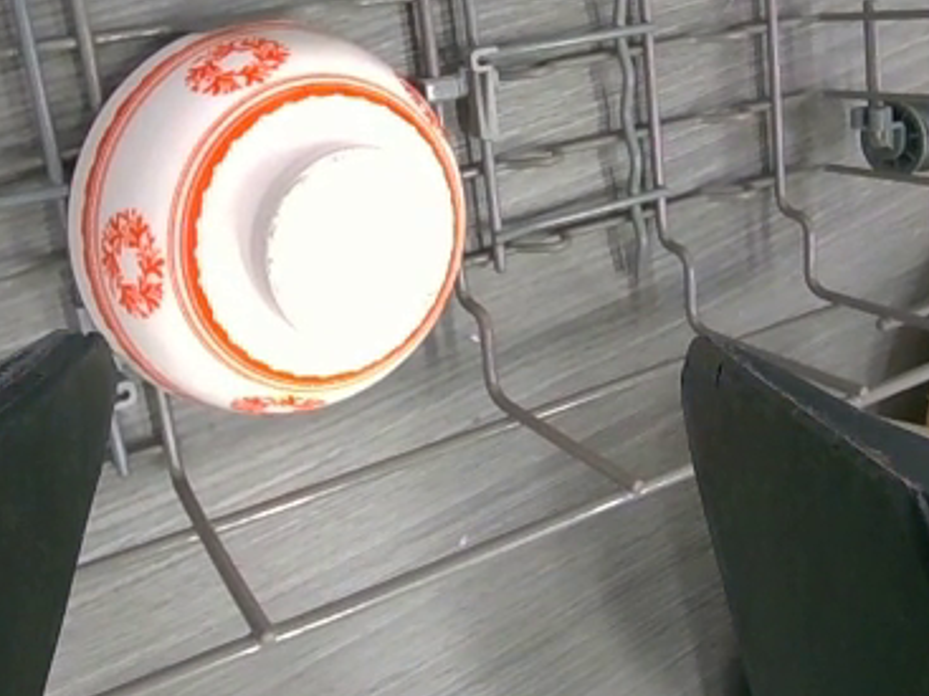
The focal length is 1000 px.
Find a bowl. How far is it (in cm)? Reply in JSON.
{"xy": [267, 226], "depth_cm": 23.0}
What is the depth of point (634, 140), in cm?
34.5
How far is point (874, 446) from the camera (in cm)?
9.6
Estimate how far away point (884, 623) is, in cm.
8.8
